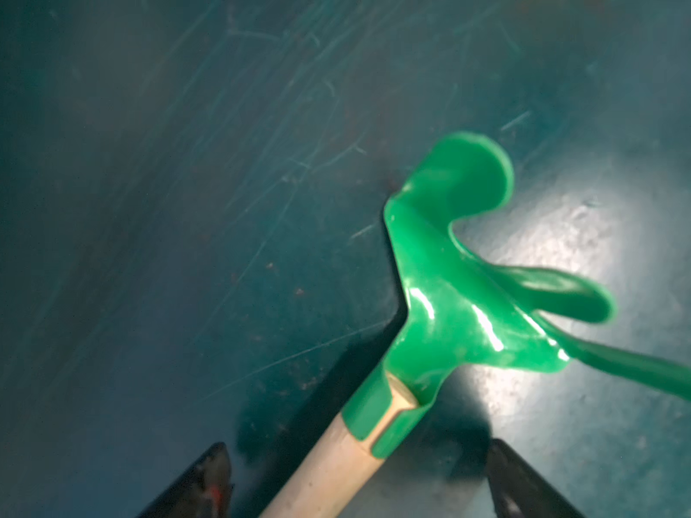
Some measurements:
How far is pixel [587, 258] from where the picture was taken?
Measured from the camera, pixel [587, 258] is 0.081 m away.

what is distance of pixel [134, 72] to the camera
The scene depth at pixel [134, 72] is 0.089 m.

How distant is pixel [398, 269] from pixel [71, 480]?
The distance from pixel [71, 480] to pixel [398, 269] is 0.137 m.

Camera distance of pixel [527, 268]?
The photo places pixel [527, 268] at a depth of 0.083 m.

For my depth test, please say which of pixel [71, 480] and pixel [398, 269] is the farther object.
In this photo, of pixel [71, 480] and pixel [398, 269], the more distant one is pixel [71, 480].

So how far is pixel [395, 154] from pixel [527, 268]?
The actual distance between pixel [395, 154] and pixel [527, 268] is close to 0.050 m.

